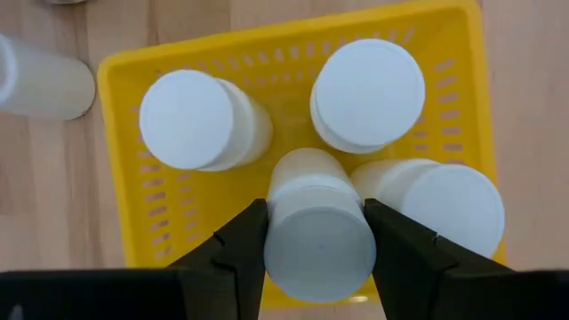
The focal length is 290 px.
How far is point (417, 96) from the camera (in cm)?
9.0
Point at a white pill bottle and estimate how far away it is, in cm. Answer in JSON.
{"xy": [317, 244], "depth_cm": 8.3}
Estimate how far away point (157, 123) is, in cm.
9.6
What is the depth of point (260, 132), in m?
0.130
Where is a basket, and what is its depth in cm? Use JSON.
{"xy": [283, 107], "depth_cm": 16.7}
